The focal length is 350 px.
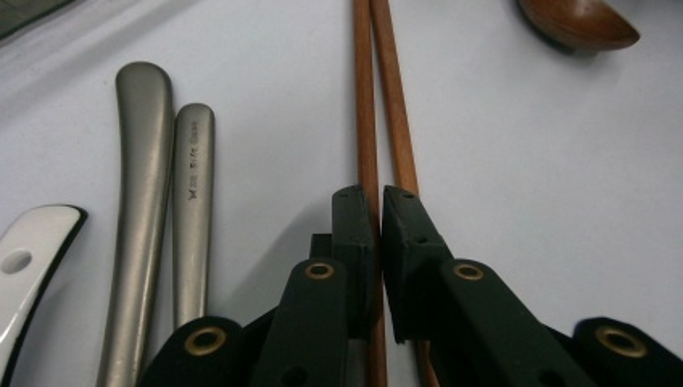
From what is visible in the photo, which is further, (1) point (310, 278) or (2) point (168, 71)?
(2) point (168, 71)

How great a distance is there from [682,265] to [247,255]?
0.514 feet

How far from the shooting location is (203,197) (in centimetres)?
10.9

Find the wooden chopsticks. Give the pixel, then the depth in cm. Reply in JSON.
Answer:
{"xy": [395, 97], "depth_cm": 13.4}

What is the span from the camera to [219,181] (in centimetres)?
11.5

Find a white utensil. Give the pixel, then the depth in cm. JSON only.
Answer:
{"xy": [26, 260], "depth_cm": 9.0}

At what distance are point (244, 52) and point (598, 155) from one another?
152mm

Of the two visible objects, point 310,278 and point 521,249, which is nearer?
point 310,278

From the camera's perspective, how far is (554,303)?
0.12m

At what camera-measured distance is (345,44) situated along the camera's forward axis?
149 mm

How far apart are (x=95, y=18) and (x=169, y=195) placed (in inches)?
3.35

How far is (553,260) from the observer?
12.1 centimetres

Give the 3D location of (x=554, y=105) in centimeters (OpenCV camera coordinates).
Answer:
(9.5, -3.8, 15.2)

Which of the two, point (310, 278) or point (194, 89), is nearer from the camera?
point (310, 278)

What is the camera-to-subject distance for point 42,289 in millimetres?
86

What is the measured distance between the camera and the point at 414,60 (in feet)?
0.49

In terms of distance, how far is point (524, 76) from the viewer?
0.16 metres

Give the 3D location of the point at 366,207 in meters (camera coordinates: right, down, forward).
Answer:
(0.007, 0.004, 0.090)

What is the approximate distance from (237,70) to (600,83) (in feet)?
0.54
